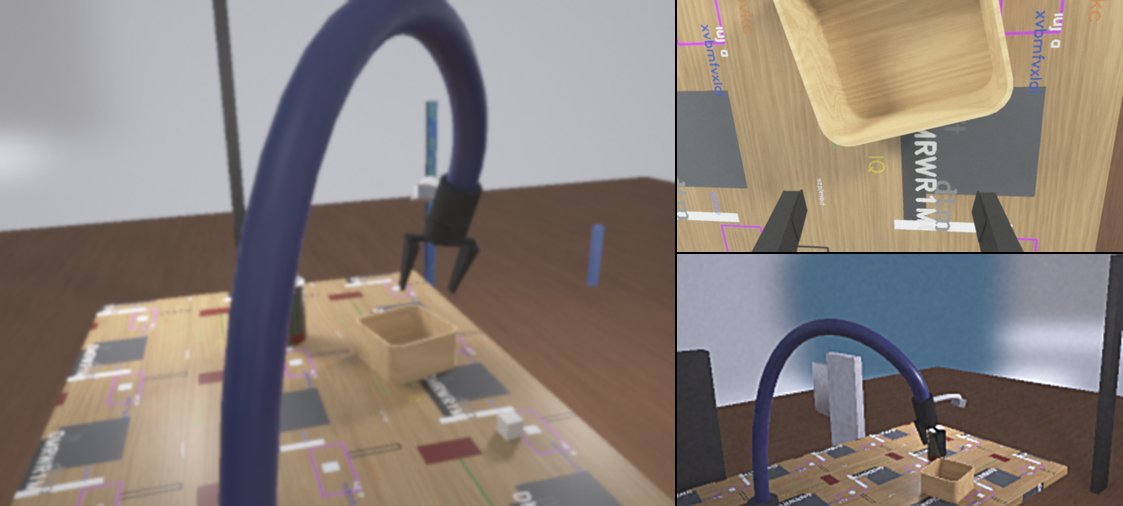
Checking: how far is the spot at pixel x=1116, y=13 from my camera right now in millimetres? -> 244 millimetres
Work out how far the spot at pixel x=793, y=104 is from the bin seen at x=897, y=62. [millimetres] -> 106 millimetres
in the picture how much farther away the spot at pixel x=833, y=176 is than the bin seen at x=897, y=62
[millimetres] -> 45 millimetres
